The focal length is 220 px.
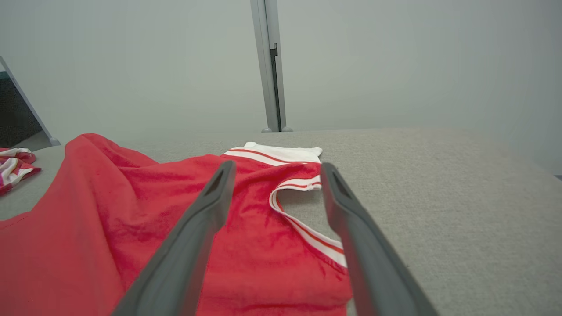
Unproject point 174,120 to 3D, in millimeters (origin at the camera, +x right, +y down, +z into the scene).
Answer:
(-382, -126, 765)

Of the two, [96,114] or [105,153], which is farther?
[96,114]

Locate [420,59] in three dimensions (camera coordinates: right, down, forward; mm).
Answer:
(375, -258, 564)

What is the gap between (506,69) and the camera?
1.776 ft

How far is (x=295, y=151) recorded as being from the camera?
0.315m

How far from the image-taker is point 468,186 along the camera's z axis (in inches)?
9.82

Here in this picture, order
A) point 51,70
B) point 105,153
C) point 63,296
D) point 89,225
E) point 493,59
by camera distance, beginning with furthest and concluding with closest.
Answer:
1. point 51,70
2. point 493,59
3. point 105,153
4. point 89,225
5. point 63,296

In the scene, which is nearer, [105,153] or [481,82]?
[105,153]

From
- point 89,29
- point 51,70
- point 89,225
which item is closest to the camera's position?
point 89,225

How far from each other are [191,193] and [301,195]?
5.30 inches

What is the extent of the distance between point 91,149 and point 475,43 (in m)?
0.832

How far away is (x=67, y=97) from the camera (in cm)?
76.9

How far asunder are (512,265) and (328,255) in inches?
6.22

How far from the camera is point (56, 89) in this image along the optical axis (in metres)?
0.757

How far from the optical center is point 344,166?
0.299 meters

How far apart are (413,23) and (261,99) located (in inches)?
17.80

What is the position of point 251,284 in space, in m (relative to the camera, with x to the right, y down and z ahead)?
(-0.022, 0.097, 0.158)

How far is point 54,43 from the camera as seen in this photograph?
0.662m

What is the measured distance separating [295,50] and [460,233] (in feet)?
1.826

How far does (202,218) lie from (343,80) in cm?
63.3

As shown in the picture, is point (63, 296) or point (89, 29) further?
point (89, 29)

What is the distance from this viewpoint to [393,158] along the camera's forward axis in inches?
12.19

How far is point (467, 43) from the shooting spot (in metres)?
0.527
